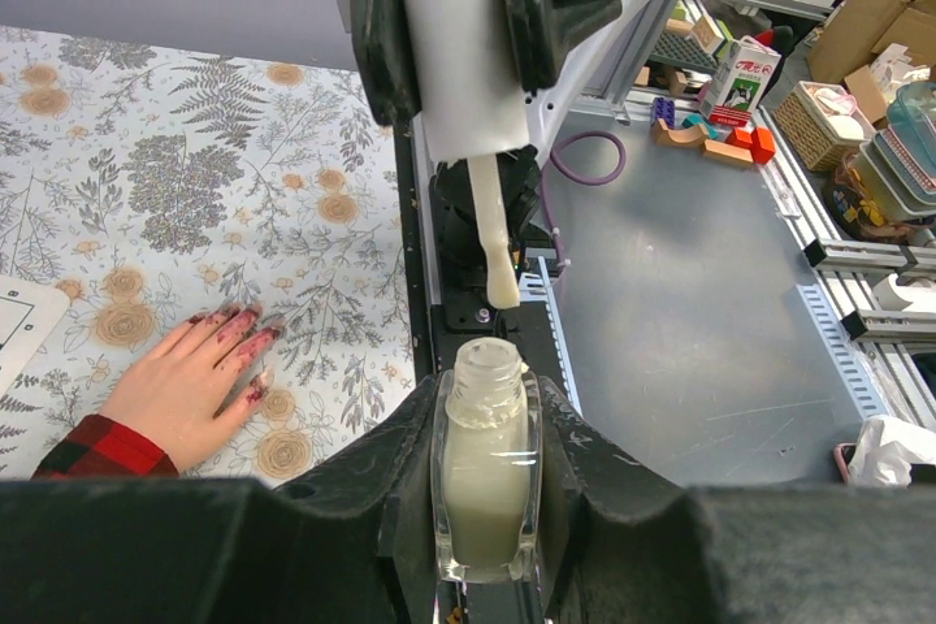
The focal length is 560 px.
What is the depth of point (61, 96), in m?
0.559
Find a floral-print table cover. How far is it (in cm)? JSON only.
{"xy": [170, 182], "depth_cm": 54.0}
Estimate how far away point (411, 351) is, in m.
0.511
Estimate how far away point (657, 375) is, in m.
0.570
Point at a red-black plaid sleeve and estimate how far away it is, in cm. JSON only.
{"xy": [105, 449], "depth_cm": 35.7}
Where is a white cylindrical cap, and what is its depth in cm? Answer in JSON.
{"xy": [472, 98], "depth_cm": 8.2}
